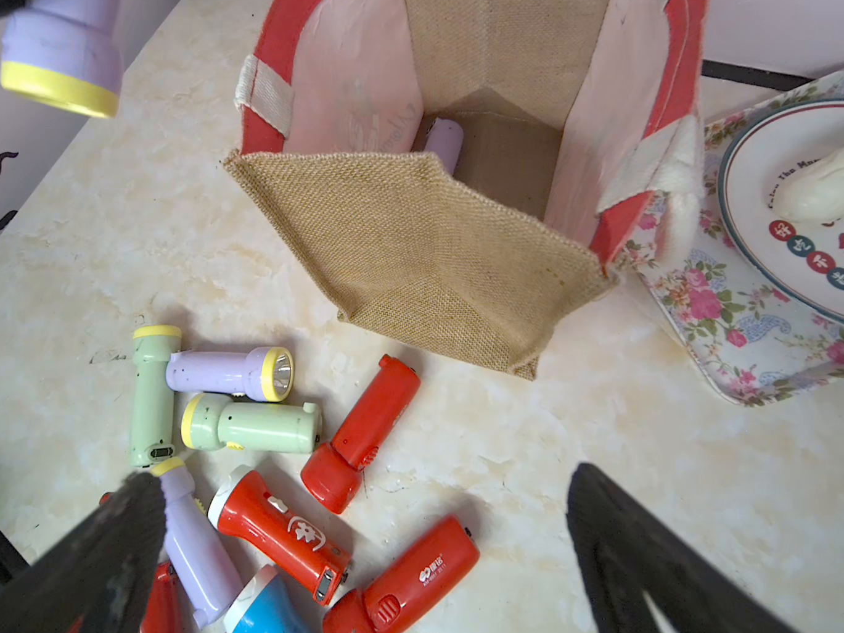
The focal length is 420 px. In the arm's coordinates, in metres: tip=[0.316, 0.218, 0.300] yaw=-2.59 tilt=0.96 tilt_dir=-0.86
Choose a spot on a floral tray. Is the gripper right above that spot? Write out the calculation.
Floral tray: pixel (787, 352)
Where the gripper would land: (442, 489)
Offset right in the image ≈ 0.275 m
Offset up in the image ≈ 0.092 m
Image right, in the arm's axes = (cos(yaw), sin(yaw)) = (cos(-2.59), sin(-2.59)) = (-0.852, -0.524)
Image up, in the arm's axes = (-sin(yaw), cos(yaw)) = (0.524, -0.852)
Move = offset right × image right + offset up × image up = 0.275 × (-0.852, -0.524) + 0.092 × (0.524, -0.852) = (-0.186, -0.222) m
New position = tip + move = (0.316, 0.218) + (-0.186, -0.222) = (0.130, -0.004) m
Length of the move = √((-0.186)² + (-0.222)²) = 0.290 m
Lined up (within 0.02 m)? 0.290 ≥ 0.02, so no
